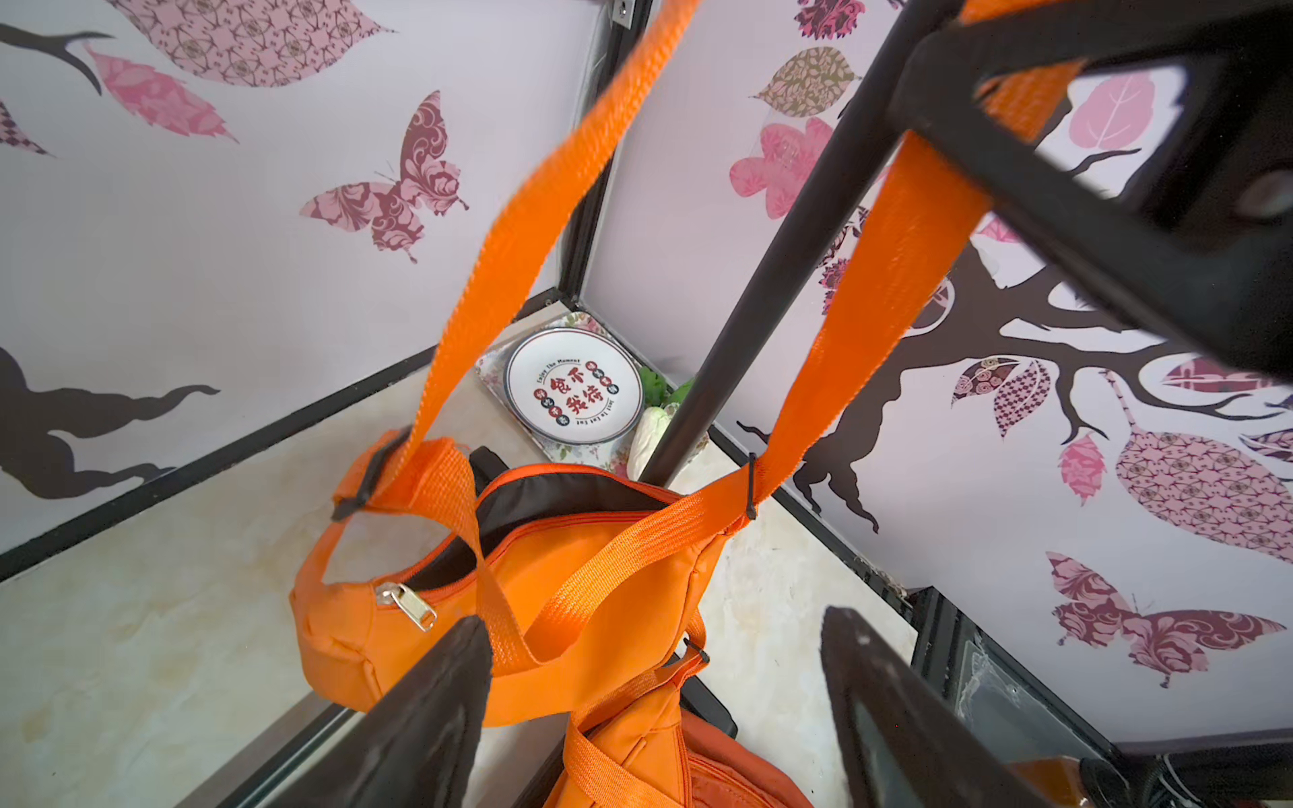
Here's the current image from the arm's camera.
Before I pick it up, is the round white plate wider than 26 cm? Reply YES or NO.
NO
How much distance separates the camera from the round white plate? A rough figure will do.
67 cm
